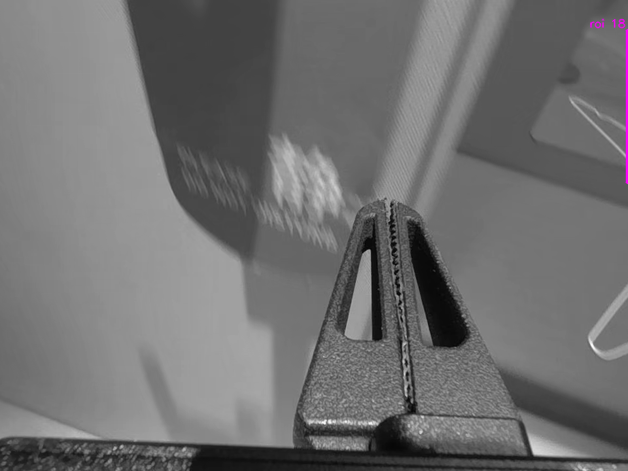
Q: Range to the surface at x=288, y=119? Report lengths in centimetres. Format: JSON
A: {"estimate_cm": 13.2}
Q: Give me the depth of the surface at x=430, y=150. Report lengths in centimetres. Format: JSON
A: {"estimate_cm": 18.6}
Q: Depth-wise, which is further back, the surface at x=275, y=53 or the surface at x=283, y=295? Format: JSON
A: {"estimate": "surface at x=283, y=295"}
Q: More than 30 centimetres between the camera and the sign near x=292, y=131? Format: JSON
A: {"estimate": false}
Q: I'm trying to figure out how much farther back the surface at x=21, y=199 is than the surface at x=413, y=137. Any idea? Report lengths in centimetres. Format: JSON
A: {"estimate_cm": 15.2}
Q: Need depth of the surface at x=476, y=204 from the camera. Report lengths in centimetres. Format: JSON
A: {"estimate_cm": 72.2}
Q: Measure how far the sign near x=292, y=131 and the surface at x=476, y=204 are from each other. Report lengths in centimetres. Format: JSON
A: {"estimate_cm": 65.6}
